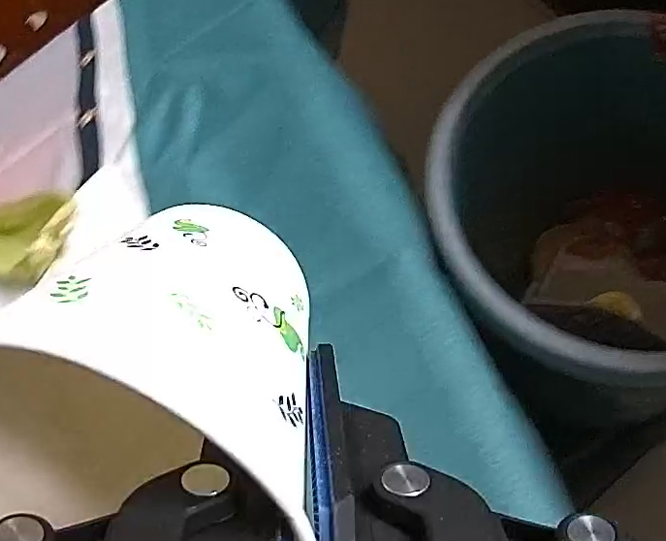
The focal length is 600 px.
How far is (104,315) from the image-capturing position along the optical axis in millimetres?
85

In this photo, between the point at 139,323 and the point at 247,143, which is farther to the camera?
the point at 247,143

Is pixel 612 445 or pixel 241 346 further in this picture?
pixel 612 445

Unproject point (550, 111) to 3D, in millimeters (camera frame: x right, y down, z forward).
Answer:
(153, -108, 386)

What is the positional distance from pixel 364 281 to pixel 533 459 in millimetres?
100

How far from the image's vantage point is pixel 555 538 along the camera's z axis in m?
0.07

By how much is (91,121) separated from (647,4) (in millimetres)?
596

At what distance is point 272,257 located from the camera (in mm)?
134

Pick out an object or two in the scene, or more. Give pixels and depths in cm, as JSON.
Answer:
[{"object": "paper cup", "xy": [114, 366], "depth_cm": 7.4}, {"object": "part-filled bin", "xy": [628, 182], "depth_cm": 44.7}]

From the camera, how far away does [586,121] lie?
0.40m

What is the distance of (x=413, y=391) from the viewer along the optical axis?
216 millimetres

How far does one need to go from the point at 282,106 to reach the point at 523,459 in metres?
0.22

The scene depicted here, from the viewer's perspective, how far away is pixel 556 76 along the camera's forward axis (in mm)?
360

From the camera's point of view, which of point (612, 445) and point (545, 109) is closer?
point (545, 109)

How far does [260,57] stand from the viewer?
34.3 cm

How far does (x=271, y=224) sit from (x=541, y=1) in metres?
0.77

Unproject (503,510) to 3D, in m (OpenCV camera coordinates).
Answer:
(0.057, 0.081, 0.183)

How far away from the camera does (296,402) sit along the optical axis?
0.319 ft
